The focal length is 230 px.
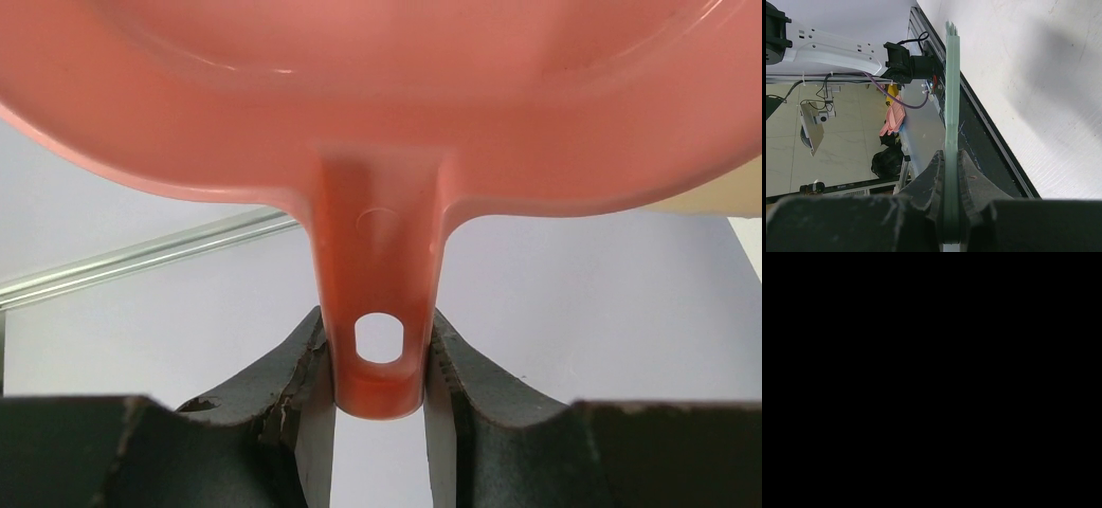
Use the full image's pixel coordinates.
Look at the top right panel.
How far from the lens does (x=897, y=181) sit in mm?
2877

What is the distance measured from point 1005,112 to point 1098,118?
5.94 inches

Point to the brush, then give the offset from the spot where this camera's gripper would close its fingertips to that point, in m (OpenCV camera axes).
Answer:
[951,105], offset (-0.002, -0.031, -0.019)

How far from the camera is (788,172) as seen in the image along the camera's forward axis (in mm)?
2695

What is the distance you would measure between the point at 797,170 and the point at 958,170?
3093mm

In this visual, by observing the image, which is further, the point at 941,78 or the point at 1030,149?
the point at 941,78

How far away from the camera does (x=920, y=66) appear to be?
1.985 ft

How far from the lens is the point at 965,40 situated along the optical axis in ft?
1.522

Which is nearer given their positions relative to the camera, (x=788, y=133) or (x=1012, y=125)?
(x=1012, y=125)

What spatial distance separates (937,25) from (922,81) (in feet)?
0.653

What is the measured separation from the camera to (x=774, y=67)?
82.6cm

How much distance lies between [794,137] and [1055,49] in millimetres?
3267

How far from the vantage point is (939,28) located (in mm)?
580

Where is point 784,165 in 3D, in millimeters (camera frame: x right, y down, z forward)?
(-1698, 451, 2721)

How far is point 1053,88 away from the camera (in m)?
0.266

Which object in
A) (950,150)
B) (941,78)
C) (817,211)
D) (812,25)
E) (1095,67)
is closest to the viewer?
(817,211)

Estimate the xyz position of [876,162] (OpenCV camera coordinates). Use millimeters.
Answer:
(-682, 437, 2786)

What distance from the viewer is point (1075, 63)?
23.6 cm
